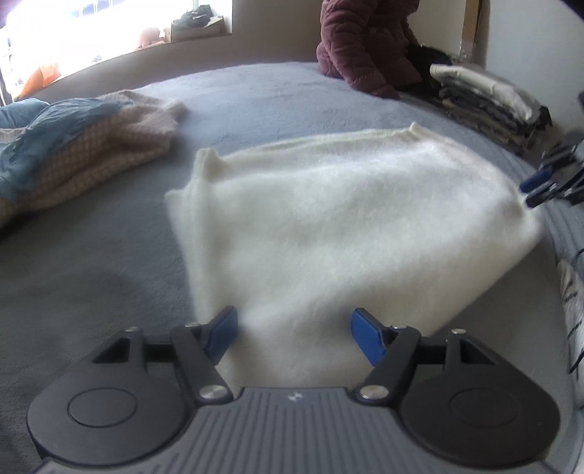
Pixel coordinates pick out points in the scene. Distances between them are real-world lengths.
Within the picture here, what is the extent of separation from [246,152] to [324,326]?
0.24 meters

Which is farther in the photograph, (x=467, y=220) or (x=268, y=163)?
(x=268, y=163)

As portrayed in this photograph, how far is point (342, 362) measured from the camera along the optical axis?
137 mm

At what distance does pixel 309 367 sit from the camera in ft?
0.44

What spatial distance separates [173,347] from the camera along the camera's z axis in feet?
0.27

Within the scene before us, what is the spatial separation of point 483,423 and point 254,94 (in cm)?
67.7

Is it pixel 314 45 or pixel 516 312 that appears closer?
pixel 516 312

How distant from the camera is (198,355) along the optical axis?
7.8 centimetres

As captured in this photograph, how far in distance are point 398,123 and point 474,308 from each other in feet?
1.39

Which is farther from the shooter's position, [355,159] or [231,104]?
[231,104]

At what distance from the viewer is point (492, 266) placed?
20.2 centimetres

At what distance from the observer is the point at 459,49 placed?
118.8 cm

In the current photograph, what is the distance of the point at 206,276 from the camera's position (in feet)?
0.58

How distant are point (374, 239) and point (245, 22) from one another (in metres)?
1.74

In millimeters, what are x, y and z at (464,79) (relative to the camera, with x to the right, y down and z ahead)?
(419, -419, 479)

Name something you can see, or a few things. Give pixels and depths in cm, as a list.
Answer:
- pink-and-cream checked knit [91, 153]: 30.2 cm
- grey bed [91, 277]: 20.3 cm
- maroon padded jacket [361, 40]: 64.6 cm

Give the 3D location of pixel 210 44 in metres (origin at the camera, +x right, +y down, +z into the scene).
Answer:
(-0.490, -1.208, 1.225)

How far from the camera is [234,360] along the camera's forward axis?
13.7 centimetres
